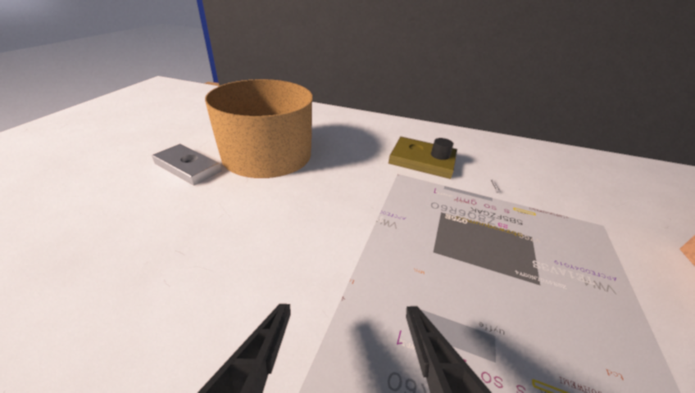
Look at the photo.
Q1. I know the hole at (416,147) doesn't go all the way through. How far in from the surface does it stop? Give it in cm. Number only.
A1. 0.3

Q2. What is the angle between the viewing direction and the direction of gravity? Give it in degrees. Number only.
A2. 52

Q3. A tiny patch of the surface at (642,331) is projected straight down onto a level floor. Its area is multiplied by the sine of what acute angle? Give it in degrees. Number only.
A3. 90

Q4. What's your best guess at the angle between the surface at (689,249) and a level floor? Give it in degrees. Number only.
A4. 90

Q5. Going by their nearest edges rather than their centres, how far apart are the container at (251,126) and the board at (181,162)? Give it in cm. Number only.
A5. 0.6

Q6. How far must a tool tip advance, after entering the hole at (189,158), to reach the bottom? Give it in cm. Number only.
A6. 0.6

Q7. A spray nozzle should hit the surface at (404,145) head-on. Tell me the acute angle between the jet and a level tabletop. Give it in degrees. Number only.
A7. 89

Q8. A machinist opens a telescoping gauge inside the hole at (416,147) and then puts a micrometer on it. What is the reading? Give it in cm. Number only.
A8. 1.8

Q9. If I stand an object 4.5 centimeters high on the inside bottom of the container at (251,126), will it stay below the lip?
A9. yes

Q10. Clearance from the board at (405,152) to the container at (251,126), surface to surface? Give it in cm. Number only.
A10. 9.4

